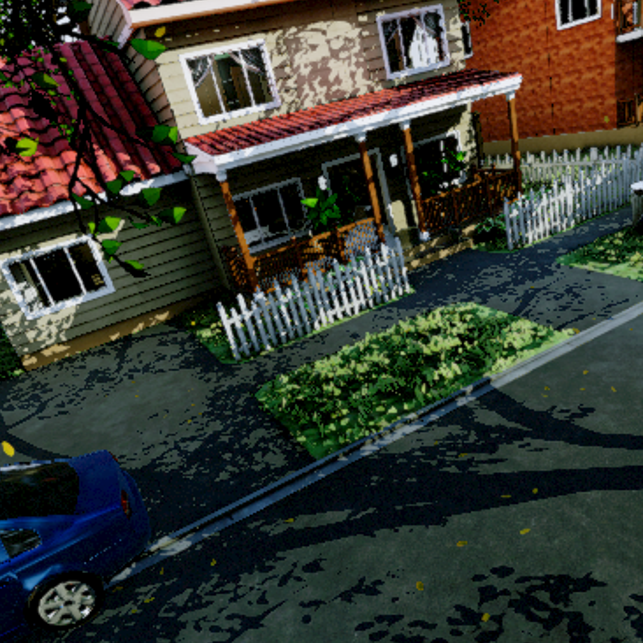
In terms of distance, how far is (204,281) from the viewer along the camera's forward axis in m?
14.9

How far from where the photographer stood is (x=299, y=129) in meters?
12.4

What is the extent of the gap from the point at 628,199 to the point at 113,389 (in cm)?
1323

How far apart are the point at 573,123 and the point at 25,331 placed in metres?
20.9

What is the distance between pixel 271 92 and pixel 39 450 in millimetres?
9332

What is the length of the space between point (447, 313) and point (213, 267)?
682cm

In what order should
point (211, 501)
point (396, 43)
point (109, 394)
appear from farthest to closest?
point (396, 43) > point (109, 394) > point (211, 501)

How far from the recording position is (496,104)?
26.3 meters

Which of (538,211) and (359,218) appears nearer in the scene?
(538,211)

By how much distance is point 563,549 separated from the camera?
474 centimetres

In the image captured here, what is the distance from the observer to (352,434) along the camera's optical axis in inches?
298

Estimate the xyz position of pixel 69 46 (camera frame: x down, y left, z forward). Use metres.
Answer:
(-6.72, 6.21, 15.30)

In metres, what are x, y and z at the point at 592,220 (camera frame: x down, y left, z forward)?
(-2.44, -6.76, 13.88)

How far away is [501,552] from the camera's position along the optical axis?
16.1ft

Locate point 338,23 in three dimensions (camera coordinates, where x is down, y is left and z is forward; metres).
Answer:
(-6.94, -0.46, 14.17)

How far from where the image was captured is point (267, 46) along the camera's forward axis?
13.6 m

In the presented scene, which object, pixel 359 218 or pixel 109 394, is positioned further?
pixel 359 218

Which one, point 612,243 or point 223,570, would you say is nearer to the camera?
point 223,570

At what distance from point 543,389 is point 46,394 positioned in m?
9.53

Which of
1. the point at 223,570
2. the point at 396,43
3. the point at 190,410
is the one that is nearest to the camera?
the point at 223,570

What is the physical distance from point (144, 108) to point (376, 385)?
9869mm

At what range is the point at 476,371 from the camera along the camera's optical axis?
8.34m

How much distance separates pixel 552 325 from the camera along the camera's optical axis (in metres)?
9.10
